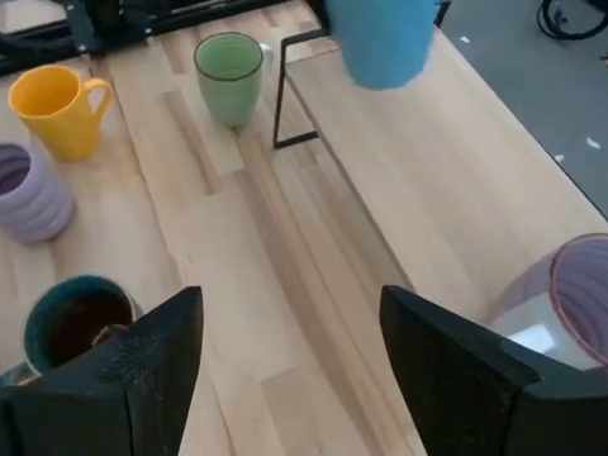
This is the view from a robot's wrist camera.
Operator: From the wrist camera view, is the dark mug at pixel [88, 309] on the gripper's left side?
Robot: Yes.
Operator: Along the gripper's pointing direction, how far is the fingertip plane from the dark mug at pixel [88, 309]?
Robot: 27.0 cm.
Operator: how far do my fingers have to go to hit the blue mug at pixel [380, 27], each way
Robot: Right 8.3 cm, then up 9.2 cm, then forward 25.5 cm.
Operator: The lilac mug at pixel [25, 194] on the left side of the tool?
Robot: Yes.
Operator: Measured only along the gripper's pointing direction, how far away from the fingertips is the lilac mug at pixel [25, 194]?
Robot: 33.1 cm.
